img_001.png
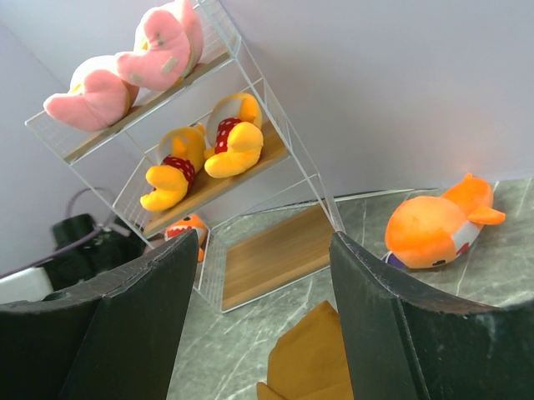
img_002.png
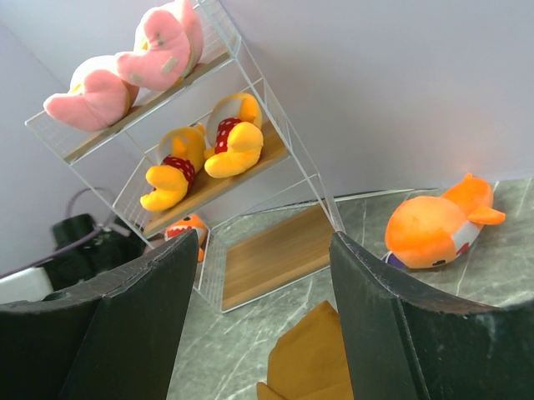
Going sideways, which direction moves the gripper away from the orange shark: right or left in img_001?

left

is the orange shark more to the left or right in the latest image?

right

